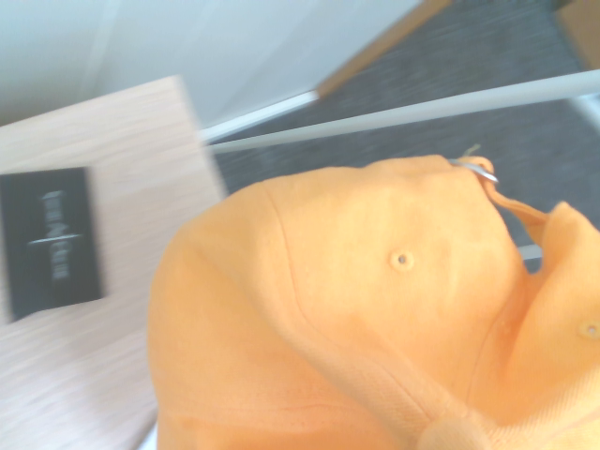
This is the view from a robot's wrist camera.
Depth to the spot at pixel (511, 15), please. No need to be exact.
154 cm
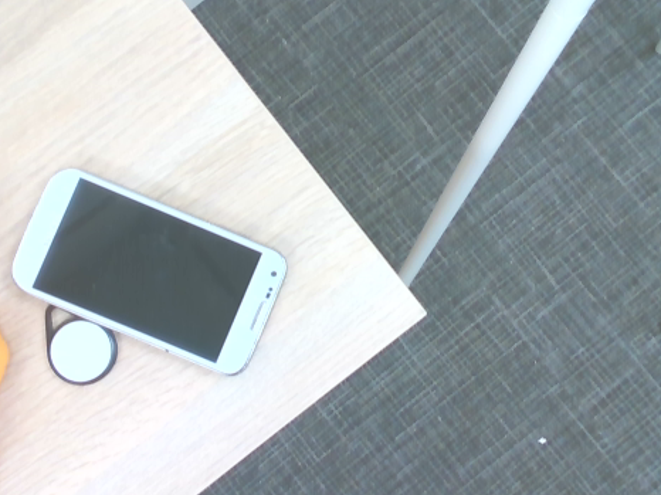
Depth to the spot at pixel (141, 109), please. No need to be exact.
44 cm
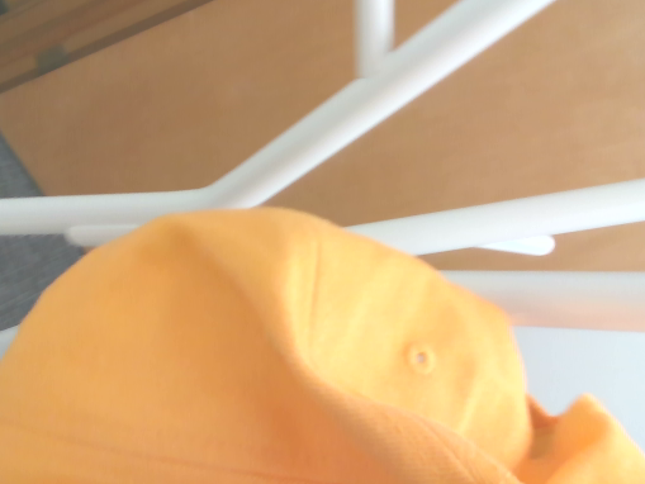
Depth to the spot at pixel (401, 22), please. No need to be exact.
146 cm
